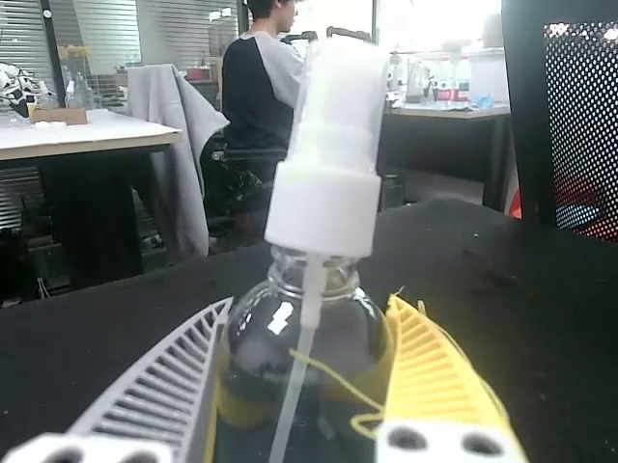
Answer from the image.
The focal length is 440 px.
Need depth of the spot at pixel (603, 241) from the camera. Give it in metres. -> 0.352m
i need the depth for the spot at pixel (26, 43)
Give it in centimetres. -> 190.5cm
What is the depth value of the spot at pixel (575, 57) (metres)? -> 0.344m
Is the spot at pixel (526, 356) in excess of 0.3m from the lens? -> no
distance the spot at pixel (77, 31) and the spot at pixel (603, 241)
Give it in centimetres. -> 226.0cm
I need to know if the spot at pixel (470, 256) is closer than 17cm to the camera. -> no
